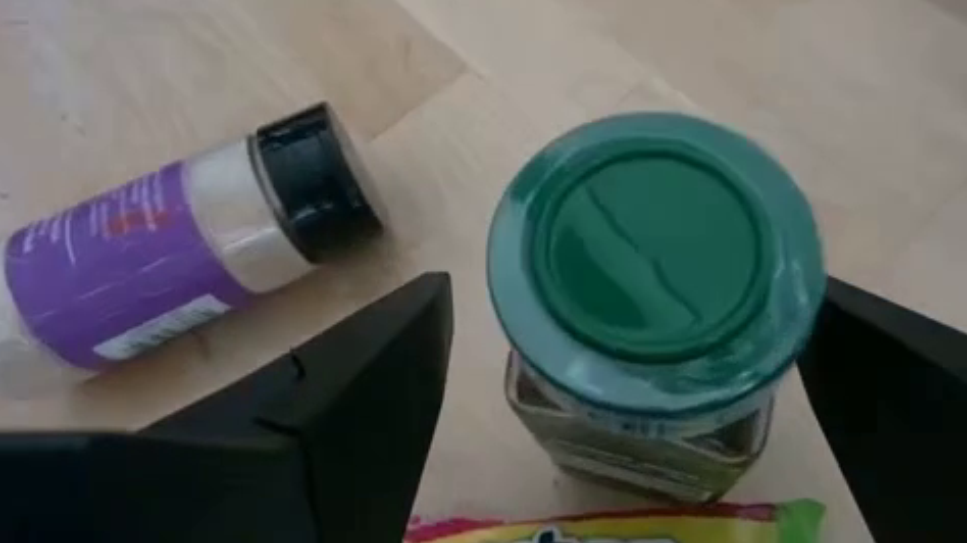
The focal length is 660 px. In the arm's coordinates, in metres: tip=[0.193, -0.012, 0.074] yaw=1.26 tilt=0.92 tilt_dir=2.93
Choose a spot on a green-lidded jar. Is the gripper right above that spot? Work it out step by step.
Green-lidded jar: at (657, 292)
Spot straight below the gripper: (617, 296)
Gap right in the picture ≈ 0.005 m
Gap up in the picture ≈ -0.012 m
Picture right, in the arm's axes = (cos(yaw), sin(yaw)) = (cos(1.26), sin(1.26)) = (0.306, 0.952)
Picture up, in the arm's axes = (-sin(yaw), cos(yaw)) = (-0.952, 0.306)
Move = gap right × picture right + gap up × picture up = 0.005 × (0.306, 0.952) + (-0.012) × (-0.952, 0.306) = (0.013, 0.001) m
Target = tip + move = (0.193, -0.012) + (0.013, 0.001) = (0.206, -0.011) m
Length of the move = √(0.013² + 0.001²) = 0.013 m
Lined up (within 0.02 m)? 0.013 < 0.02, so yes
